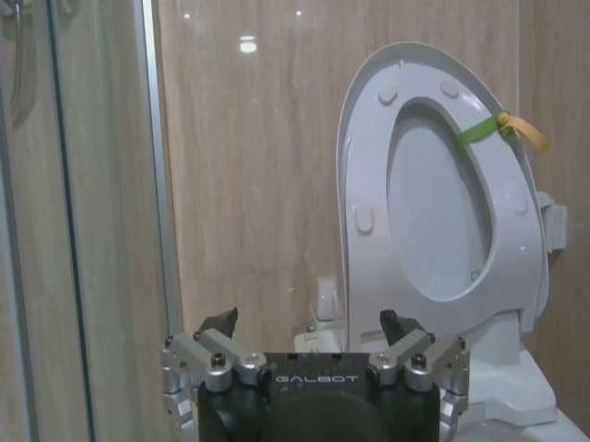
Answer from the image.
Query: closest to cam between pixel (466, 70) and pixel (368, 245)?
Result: Pixel (368, 245)
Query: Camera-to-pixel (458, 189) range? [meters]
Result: Roughly 0.648m
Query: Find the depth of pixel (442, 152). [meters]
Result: Roughly 0.653m
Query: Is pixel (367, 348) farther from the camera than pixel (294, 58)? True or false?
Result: False
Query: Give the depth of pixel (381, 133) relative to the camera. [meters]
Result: Roughly 0.602m
